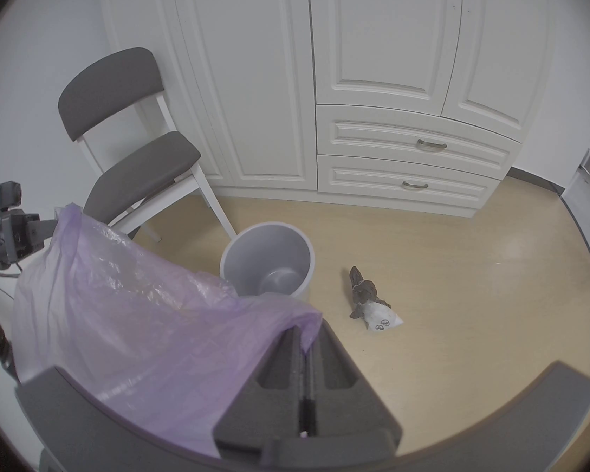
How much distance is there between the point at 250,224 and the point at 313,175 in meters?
0.35

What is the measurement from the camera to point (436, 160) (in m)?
0.51

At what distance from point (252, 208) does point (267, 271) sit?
0.36m

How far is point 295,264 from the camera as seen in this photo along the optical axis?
59.6 centimetres

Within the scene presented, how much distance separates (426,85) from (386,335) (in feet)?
2.46

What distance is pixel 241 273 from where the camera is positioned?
511mm

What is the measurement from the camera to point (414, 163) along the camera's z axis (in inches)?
21.58

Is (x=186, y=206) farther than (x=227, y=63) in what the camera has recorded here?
Yes

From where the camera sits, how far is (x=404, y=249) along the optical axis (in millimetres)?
648

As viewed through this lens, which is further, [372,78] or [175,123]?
[175,123]

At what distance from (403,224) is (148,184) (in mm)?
892

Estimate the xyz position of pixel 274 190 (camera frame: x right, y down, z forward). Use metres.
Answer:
(-0.095, -0.212, 0.828)

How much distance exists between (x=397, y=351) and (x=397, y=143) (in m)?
0.66

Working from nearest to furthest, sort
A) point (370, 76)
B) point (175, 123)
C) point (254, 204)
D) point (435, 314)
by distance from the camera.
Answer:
point (370, 76), point (435, 314), point (175, 123), point (254, 204)

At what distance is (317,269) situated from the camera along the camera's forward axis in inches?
25.77

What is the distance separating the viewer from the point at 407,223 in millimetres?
712

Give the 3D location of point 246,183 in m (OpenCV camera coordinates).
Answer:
(-0.228, -0.241, 0.819)

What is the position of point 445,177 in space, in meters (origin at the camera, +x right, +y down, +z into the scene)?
(0.582, -0.218, 0.551)

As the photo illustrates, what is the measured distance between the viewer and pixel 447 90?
32.1 centimetres

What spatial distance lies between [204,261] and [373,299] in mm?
646

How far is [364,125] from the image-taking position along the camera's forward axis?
1.612ft

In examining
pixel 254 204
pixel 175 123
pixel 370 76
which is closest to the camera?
pixel 370 76

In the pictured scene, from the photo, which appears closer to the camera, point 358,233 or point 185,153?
point 185,153
